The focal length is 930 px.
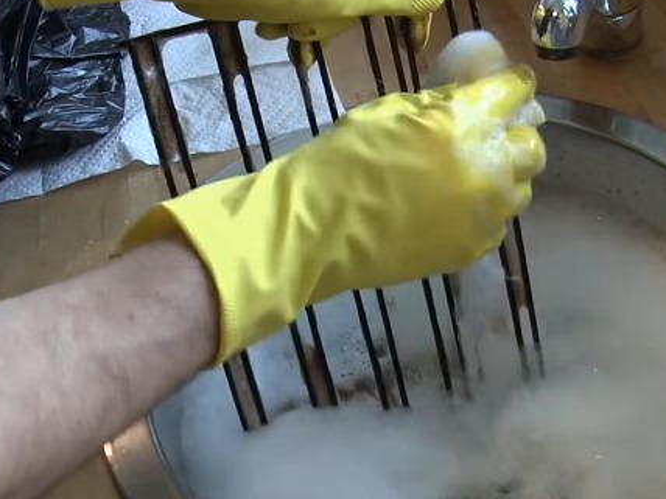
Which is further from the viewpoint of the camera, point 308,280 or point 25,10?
point 25,10

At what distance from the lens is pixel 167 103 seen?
75 cm

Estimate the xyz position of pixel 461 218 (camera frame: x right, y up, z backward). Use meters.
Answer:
(0.08, 0.02, -0.59)

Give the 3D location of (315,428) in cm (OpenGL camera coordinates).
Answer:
(-2, -17, -87)

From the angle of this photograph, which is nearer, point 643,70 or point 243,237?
point 243,237

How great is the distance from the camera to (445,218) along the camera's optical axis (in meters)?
0.59

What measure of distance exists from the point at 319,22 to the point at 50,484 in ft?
1.25

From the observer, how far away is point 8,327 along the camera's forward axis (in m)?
0.48

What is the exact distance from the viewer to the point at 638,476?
79cm

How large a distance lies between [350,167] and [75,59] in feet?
1.76

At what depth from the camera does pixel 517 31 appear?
1047mm

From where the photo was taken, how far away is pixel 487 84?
63 centimetres

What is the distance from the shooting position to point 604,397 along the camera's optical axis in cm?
87

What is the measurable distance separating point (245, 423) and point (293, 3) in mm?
388

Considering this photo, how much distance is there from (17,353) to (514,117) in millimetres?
348

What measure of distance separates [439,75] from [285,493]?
38 cm

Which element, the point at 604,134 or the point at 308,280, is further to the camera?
the point at 604,134

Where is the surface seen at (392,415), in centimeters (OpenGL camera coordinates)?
(6, -16, -88)

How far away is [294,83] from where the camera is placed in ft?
3.44

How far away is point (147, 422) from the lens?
76 cm

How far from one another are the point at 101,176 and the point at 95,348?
0.52 m
